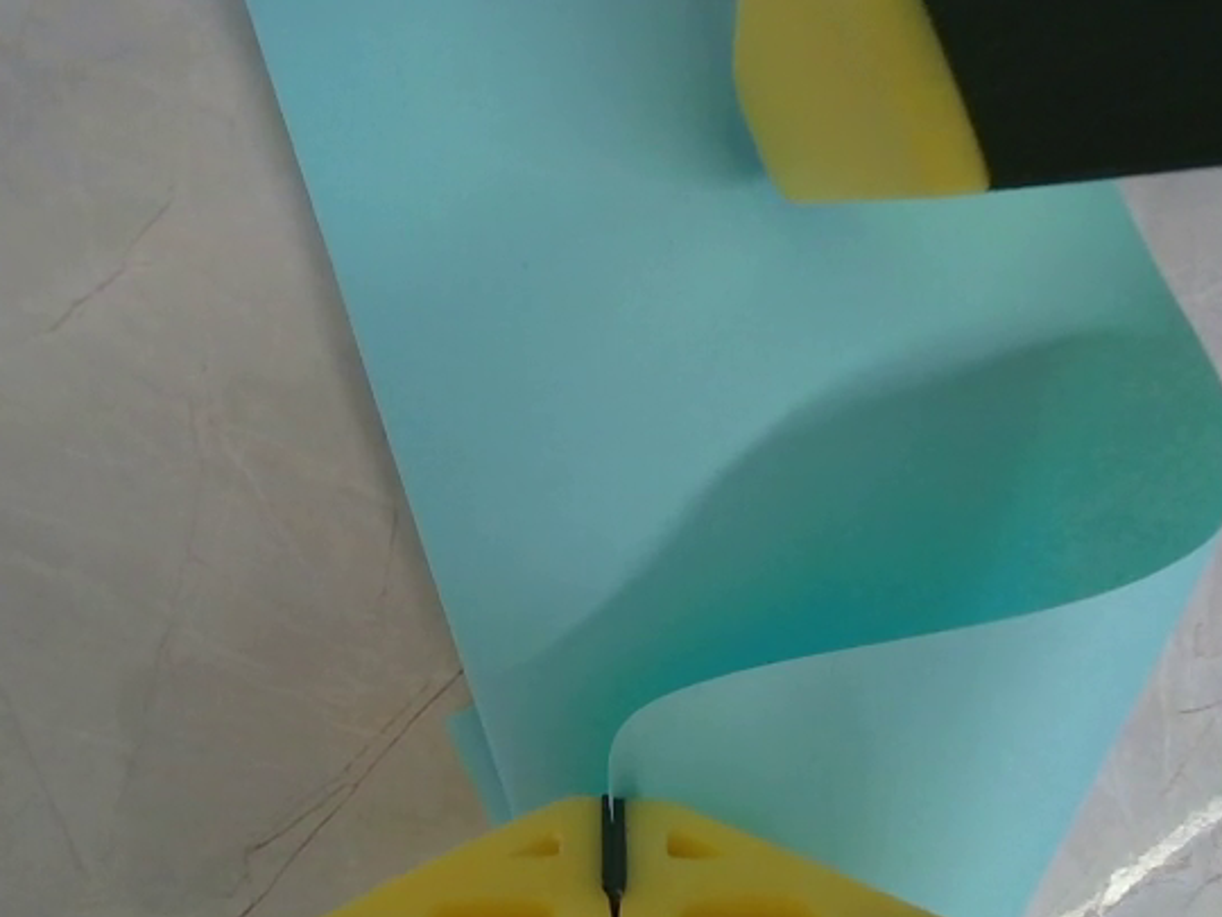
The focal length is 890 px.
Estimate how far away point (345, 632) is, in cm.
9.5
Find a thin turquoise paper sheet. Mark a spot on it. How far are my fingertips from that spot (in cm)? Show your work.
Where the fingertips would meet: at (617, 851), depth ≈ 9.3 cm
Thin turquoise paper sheet: at (876, 476), depth ≈ 10.6 cm
Forward = object depth - fingertip depth = 10.6 - 9.3 = 1.3 cm
Right of the fingertips ≈ 3.1 cm
Down from the fingertips ≈ -4.0 cm
Total distance = sqrt(forward^2 + right^2 + down^2) = sqrt(1.3^2 + 3.1^2 + (-4.0)^2) = 5.2 cm
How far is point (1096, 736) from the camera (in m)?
0.114
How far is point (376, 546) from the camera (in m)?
0.095
